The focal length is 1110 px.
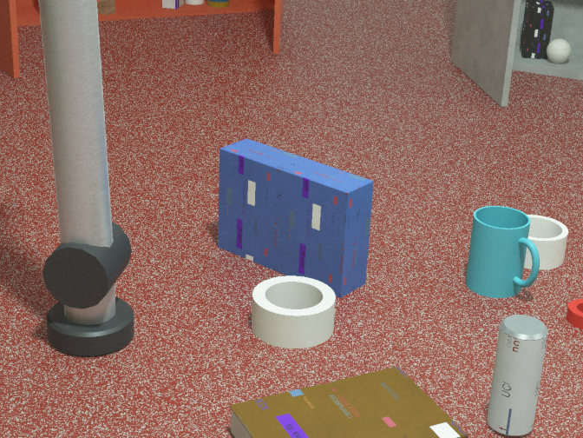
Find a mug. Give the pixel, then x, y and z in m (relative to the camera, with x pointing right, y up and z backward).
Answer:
(500,252), at (0.289, -0.046, -1.533)

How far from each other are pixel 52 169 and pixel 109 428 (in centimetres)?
78.1

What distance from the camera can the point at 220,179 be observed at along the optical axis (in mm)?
1624

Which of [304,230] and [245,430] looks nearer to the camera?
[245,430]

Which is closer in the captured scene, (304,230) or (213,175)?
(304,230)

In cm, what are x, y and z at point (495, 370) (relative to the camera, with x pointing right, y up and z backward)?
(22.9, -17.0, -124.3)

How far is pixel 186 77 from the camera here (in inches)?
95.91

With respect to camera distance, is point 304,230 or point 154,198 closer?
point 304,230

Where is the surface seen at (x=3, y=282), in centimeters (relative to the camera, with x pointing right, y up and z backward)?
(-40.2, -8.9, -154.2)

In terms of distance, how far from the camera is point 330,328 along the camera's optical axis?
1.440 meters

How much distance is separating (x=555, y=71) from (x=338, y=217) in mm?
1242

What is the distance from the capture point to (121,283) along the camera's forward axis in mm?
1554

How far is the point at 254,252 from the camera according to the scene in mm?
1625

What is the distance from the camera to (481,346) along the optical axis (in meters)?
1.440

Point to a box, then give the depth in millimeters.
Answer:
[294,215], 1550 millimeters

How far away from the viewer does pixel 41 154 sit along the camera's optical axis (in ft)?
6.520

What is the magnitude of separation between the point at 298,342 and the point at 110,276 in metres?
0.254

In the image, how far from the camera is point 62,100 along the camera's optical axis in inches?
49.61

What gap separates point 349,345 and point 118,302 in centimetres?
30.4
